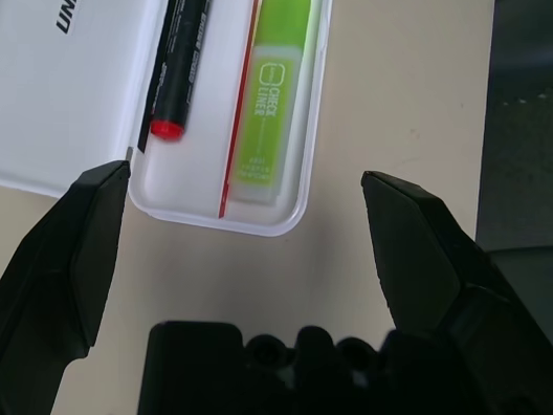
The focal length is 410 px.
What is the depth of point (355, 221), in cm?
19.0
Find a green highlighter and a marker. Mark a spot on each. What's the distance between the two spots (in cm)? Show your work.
Green highlighter: at (277, 53), depth ≈ 20.6 cm
Marker: at (191, 16), depth ≈ 21.9 cm
Difference across the image ≈ 5.0 cm
Depth difference = 21.9 - 20.6 = 1.3 cm
Straight-line distance = √(difference across the image² + depth difference²) = √(5.0² + 1.3²) = 5.2 cm
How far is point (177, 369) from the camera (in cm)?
6.2
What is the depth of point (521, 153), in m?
0.849
